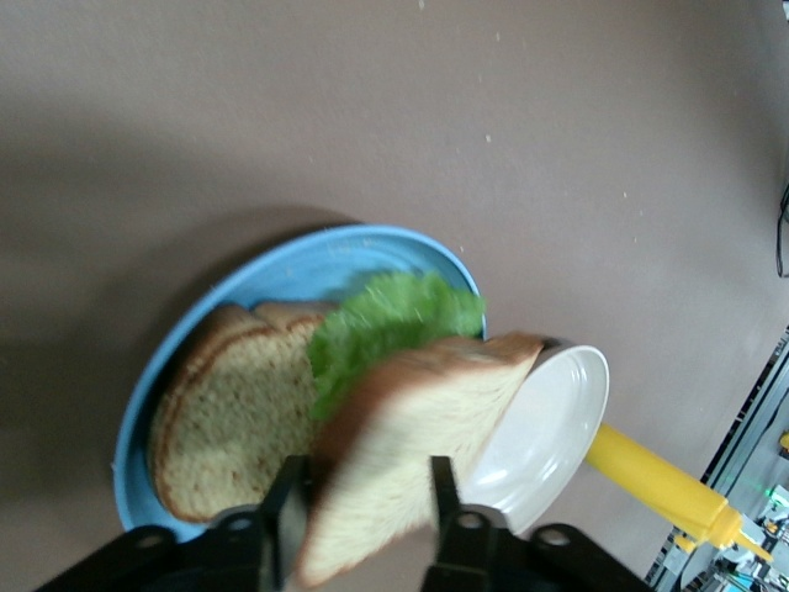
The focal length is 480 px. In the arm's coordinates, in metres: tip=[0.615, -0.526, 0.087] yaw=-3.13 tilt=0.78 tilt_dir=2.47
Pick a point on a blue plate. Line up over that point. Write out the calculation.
Blue plate: pixel (310, 265)
Going straight down, the gripper lands at: (368, 482)
Gap right in the picture ≈ 0.029 m, after correcting for the viewing angle (in raw pixels, the point is left of the landing spot)
Gap up in the picture ≈ 0.041 m
Picture right, in the arm's axes = (cos(yaw), sin(yaw)) = (cos(-3.13), sin(-3.13)) = (-1.000, -0.012)
Picture up, in the arm's axes = (-sin(yaw), cos(yaw)) = (0.012, -1.000)
Move = gap right × picture right + gap up × picture up = 0.029 × (-1.000, -0.012) + 0.041 × (0.012, -1.000) = (-0.029, -0.041) m
Goal = tip + move = (0.615, -0.526) + (-0.029, -0.041) = (0.586, -0.567) m
Distance to move = √((-0.029)² + (-0.041)²) = 0.050 m
Already lined up (within 0.02 m)? 0.050 ≥ 0.02, so no
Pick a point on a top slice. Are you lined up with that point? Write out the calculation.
Top slice: pixel (419, 432)
Going straight down, the gripper lands at: (368, 482)
Gap right in the picture ≈ 0.020 m
Gap up in the picture ≈ 0.014 m
Picture right, in the arm's axes = (cos(yaw), sin(yaw)) = (cos(-3.13), sin(-3.13)) = (-1.000, -0.012)
Picture up, in the arm's axes = (-sin(yaw), cos(yaw)) = (0.012, -1.000)
Move = gap right × picture right + gap up × picture up = 0.020 × (-1.000, -0.012) + 0.014 × (0.012, -1.000) = (-0.020, -0.014) m
Goal = tip + move = (0.615, -0.526) + (-0.020, -0.014) = (0.595, -0.540) m
Distance to move = √((-0.020)² + (-0.014)²) = 0.024 m
Lined up (within 0.02 m)? 0.024 ≥ 0.02, so no
